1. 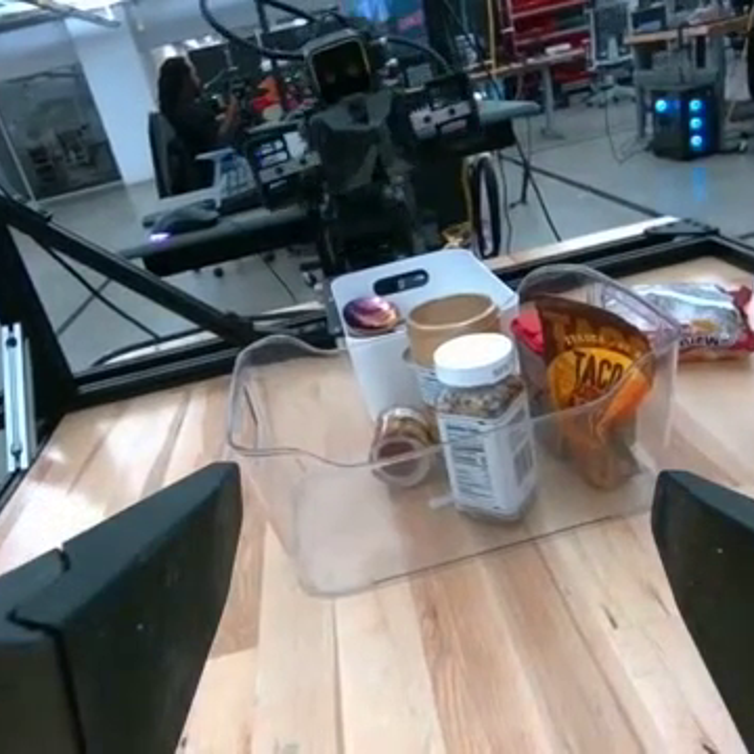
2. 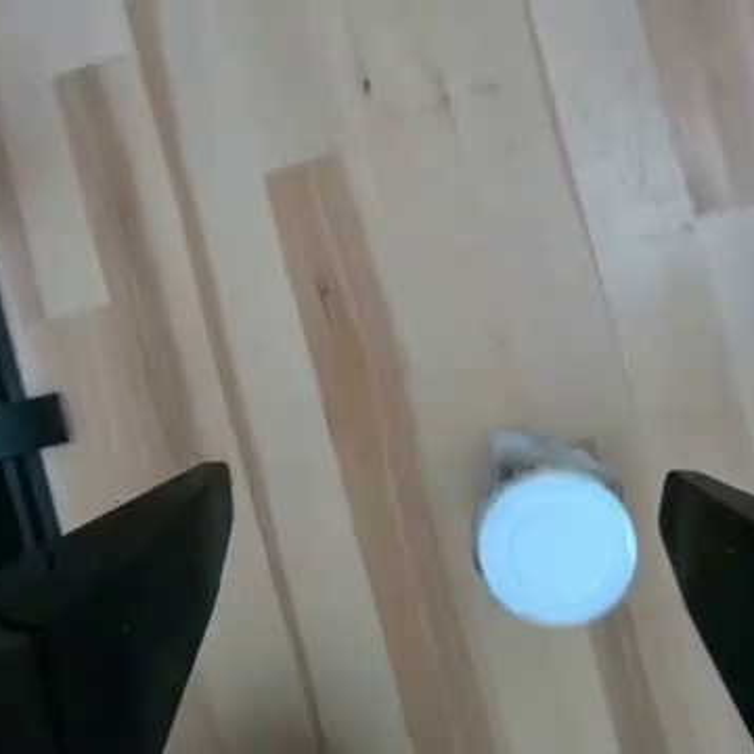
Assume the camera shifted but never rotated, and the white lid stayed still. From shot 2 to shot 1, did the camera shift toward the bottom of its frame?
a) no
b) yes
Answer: b
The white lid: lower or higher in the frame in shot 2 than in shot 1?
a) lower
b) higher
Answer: a
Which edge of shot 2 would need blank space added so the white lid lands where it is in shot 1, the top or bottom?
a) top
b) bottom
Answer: b
